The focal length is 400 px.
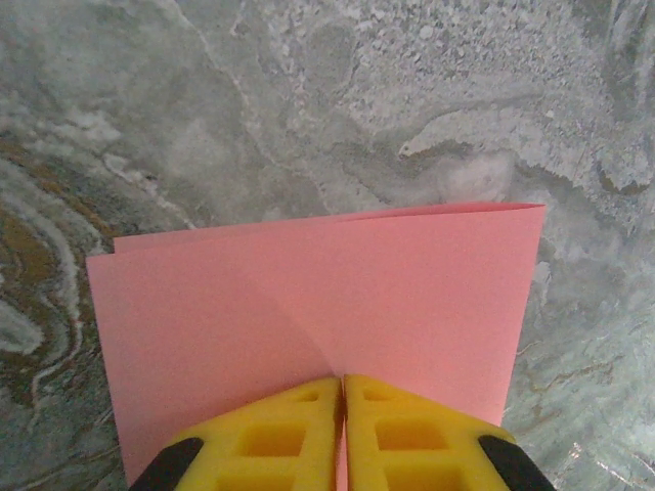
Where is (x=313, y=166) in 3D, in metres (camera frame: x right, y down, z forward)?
(-0.004, -0.015, 0.075)

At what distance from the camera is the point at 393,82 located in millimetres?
80

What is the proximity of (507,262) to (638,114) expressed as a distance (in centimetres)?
7.6

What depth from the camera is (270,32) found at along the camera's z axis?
0.214ft

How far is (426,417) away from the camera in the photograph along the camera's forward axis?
2.73 inches

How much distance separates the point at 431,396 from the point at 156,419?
0.224ft

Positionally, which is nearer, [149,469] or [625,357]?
[149,469]

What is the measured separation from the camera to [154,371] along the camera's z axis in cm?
6.8

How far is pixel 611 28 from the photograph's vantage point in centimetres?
11.2

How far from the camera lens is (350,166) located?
79 mm

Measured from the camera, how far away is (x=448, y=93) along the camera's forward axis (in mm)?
88

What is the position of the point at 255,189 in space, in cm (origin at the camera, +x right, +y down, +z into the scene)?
(-1.4, -1.0, 7.1)

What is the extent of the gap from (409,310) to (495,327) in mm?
34

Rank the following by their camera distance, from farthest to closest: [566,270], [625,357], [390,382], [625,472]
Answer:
1. [625,472]
2. [625,357]
3. [566,270]
4. [390,382]

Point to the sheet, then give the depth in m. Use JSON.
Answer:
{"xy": [328, 297], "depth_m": 0.083}

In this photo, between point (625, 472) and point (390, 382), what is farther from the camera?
point (625, 472)

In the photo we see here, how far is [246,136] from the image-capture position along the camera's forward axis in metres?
0.067

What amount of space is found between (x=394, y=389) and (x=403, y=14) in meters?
0.074
